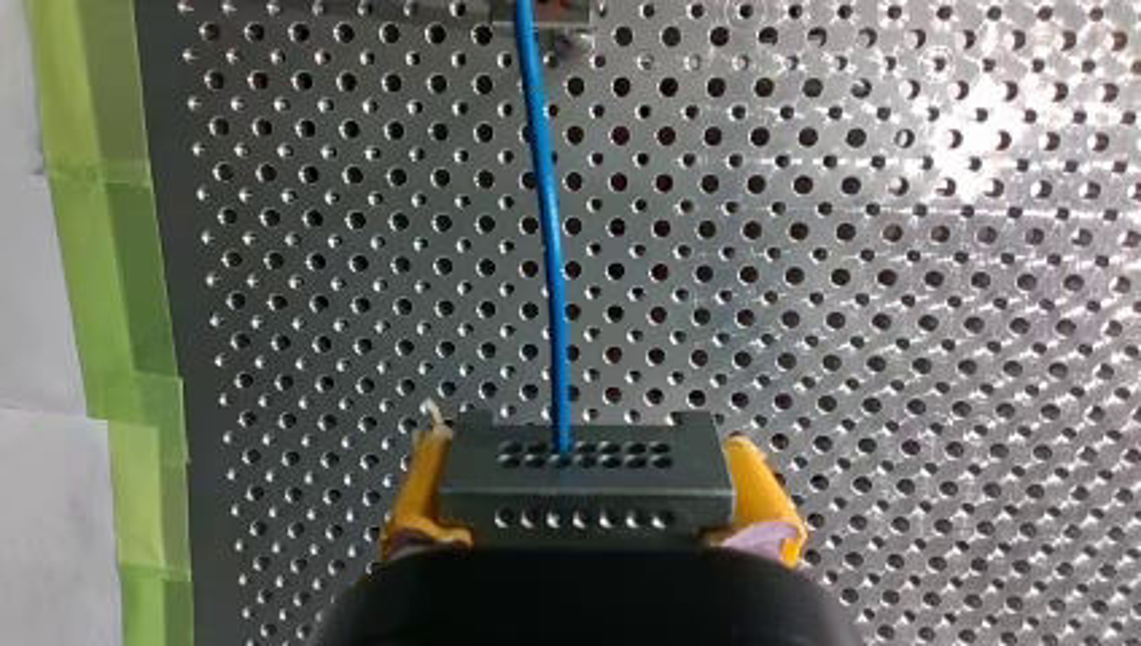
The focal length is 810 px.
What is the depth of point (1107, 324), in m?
0.360
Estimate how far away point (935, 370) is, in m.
0.371
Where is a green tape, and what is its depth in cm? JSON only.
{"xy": [98, 165], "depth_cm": 37.4}
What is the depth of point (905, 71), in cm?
33.8
